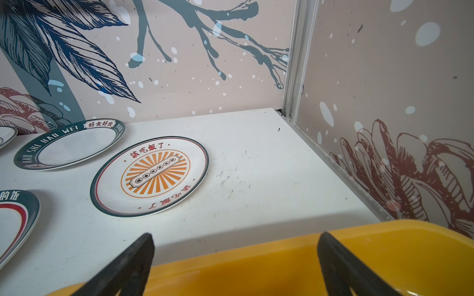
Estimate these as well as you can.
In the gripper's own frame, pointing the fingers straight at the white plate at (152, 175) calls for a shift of 145 millimeters to the left and 87 millimeters down.
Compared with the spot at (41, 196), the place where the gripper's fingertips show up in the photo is lower.
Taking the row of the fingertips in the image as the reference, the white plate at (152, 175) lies above it.
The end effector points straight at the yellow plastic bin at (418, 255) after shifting 159 millimeters to the right and 57 millimeters down.
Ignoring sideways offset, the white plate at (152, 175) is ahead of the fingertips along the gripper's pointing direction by 178 millimeters.
